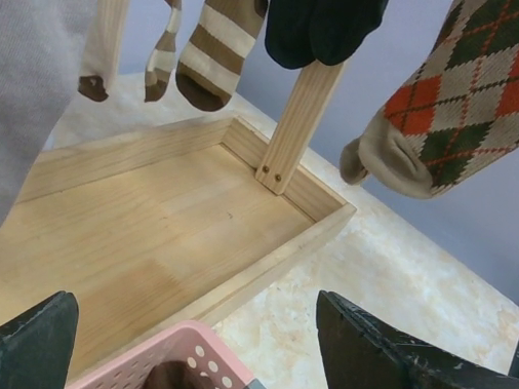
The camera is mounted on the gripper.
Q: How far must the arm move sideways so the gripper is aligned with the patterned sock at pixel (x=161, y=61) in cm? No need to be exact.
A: 4 centimetres left.
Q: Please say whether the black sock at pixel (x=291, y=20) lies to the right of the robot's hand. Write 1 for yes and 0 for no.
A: 1
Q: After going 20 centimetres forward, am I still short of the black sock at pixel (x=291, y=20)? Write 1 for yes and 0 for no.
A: 1
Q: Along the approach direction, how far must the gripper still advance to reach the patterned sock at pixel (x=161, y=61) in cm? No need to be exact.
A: Roughly 42 centimetres.
